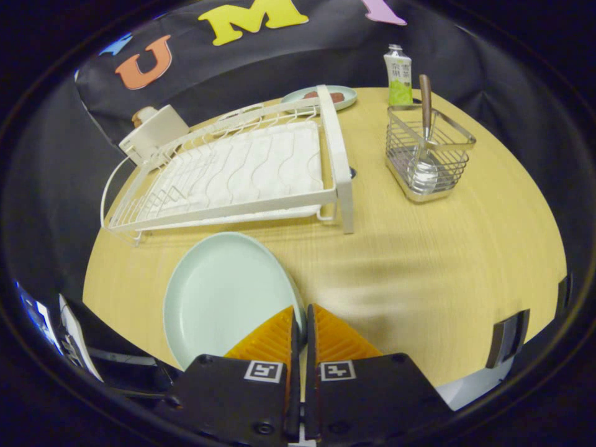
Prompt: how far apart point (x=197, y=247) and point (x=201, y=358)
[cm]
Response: 17.6 centimeters

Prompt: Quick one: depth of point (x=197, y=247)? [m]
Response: 0.216 meters

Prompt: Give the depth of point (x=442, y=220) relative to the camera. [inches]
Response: 7.8 inches

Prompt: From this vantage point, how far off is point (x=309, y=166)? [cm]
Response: 29.0 centimeters

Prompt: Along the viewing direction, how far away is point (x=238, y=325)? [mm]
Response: 171 millimeters

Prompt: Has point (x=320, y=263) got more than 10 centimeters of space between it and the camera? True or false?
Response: true

